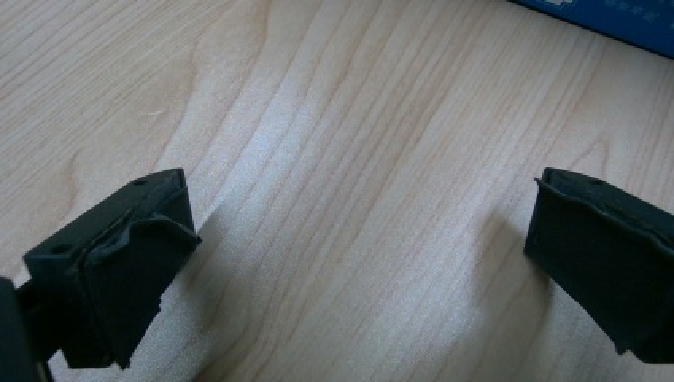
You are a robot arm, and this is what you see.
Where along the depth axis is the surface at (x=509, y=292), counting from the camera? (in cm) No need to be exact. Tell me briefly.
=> Estimated at 9 centimeters.
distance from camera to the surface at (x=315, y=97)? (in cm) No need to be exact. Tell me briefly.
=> 11 centimeters from the camera.
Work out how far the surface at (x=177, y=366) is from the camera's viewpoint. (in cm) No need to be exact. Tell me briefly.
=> Around 8 centimeters.
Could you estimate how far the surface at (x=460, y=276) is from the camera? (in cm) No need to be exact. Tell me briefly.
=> Around 9 centimeters.
